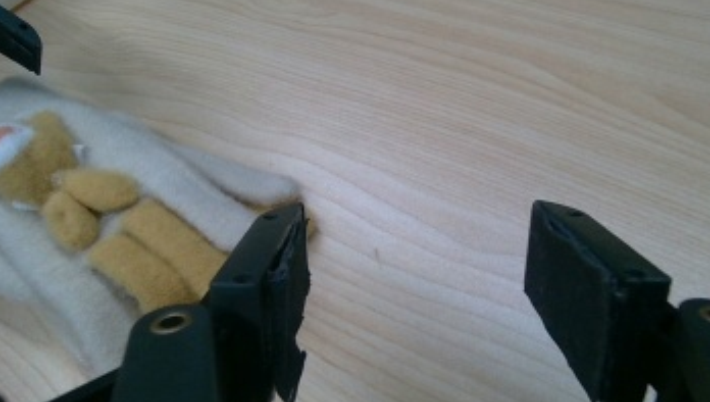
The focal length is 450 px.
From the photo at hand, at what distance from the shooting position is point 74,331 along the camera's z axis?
0.167 m

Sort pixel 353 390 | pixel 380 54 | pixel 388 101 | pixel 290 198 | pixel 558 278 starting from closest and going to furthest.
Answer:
pixel 558 278 → pixel 353 390 → pixel 290 198 → pixel 388 101 → pixel 380 54

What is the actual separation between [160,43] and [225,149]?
0.388 ft

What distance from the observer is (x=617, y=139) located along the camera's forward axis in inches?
7.83

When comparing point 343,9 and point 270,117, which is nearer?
point 270,117

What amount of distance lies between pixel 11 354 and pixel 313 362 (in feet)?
0.434

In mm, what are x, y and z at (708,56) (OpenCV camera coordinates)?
(180, -74, 213)

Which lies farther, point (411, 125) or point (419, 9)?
point (419, 9)

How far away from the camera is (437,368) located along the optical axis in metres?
0.161

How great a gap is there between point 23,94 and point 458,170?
21.4 centimetres

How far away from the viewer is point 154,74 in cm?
28.5

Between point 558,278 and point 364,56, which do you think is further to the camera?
point 364,56

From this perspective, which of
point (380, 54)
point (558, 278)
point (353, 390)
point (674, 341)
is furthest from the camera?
point (380, 54)

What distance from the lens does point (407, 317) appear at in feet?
0.568

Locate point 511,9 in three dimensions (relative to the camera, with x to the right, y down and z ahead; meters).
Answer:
(0.093, -0.114, 0.259)

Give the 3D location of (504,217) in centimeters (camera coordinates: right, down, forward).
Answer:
(6.5, 0.7, 18.9)

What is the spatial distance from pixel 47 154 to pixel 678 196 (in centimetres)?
26.0

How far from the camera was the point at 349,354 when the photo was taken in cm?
17.0

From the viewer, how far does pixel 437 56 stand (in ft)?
0.816

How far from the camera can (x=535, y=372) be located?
15.4 centimetres

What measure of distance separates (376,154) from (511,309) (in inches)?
3.79

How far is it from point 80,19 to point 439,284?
0.332m

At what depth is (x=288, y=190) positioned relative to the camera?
0.701 feet
